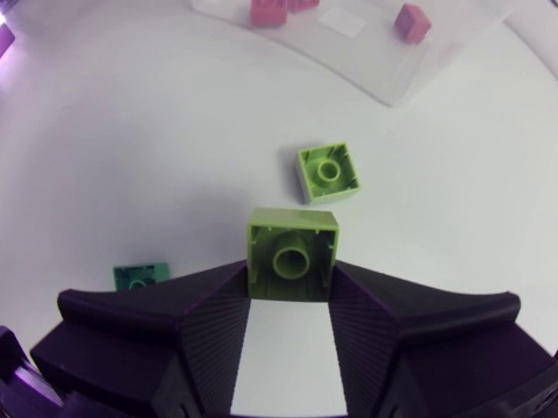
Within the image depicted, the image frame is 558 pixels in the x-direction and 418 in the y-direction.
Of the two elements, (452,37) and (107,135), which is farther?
(452,37)

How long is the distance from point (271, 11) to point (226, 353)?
0.760 ft

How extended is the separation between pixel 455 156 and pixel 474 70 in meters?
0.138

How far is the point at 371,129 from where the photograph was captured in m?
0.183

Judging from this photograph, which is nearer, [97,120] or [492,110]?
[97,120]

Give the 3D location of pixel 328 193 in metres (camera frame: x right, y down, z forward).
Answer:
(0.030, -0.009, 0.158)

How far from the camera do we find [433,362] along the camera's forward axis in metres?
0.034

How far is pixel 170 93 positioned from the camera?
0.182 meters

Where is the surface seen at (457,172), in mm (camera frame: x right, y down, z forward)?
(146, -29, 180)

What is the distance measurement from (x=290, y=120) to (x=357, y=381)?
0.165m

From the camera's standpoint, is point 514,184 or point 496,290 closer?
point 496,290

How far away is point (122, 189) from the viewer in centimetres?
16.6

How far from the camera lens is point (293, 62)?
0.192 m

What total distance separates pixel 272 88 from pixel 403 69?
125 millimetres

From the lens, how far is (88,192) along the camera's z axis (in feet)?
0.539

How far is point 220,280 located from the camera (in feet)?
0.230

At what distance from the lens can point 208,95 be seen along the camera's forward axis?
0.600ft

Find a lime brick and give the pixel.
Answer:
(293,252)
